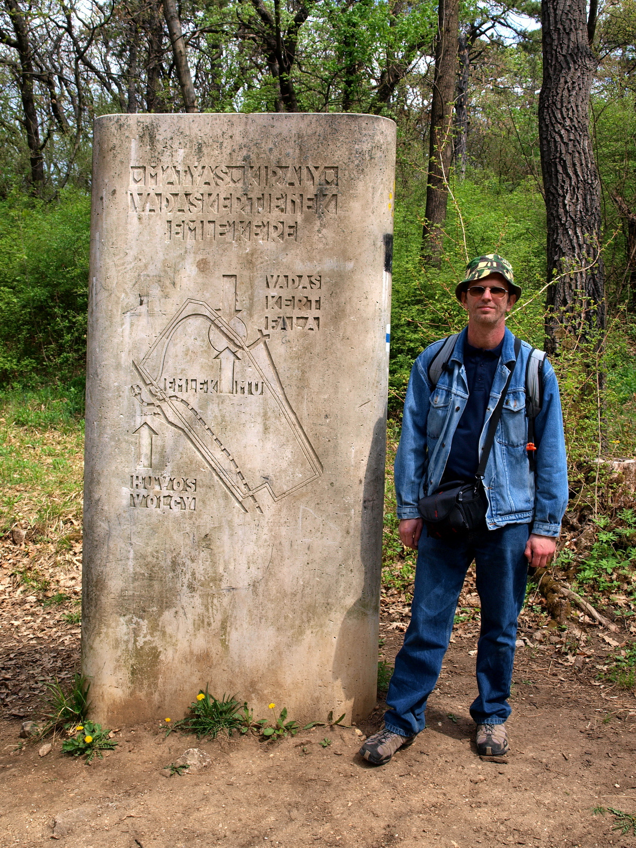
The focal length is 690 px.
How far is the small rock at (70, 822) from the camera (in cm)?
265.2
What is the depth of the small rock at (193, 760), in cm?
297.7
